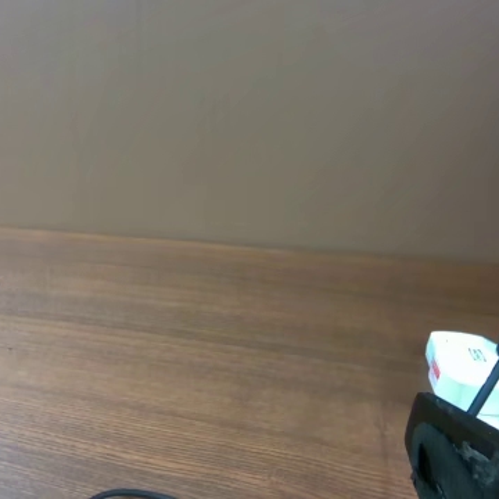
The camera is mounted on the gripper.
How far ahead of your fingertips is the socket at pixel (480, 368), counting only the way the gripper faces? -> The socket at pixel (480, 368) is 17.2 cm ahead.
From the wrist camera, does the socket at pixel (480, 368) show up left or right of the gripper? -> Confirmed: right.
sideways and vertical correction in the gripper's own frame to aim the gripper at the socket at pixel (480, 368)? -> The gripper should go 19.6 cm right and 12.9 cm down.
